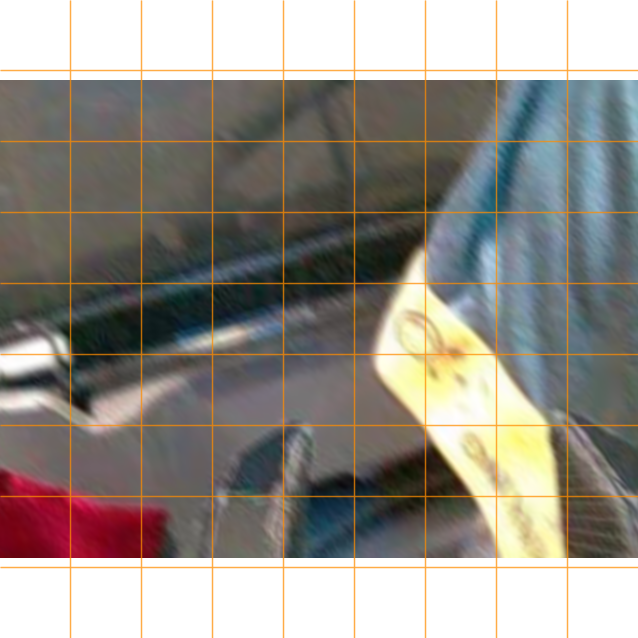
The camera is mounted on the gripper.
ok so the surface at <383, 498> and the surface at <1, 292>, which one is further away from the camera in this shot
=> surface at <383, 498>
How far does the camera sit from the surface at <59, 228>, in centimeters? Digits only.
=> 36.9
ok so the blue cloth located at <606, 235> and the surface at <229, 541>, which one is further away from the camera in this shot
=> blue cloth located at <606, 235>
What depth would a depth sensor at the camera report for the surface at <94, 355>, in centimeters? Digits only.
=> 36.1
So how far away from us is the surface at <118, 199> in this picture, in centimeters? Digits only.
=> 37.2
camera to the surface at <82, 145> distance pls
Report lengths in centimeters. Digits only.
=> 36.2
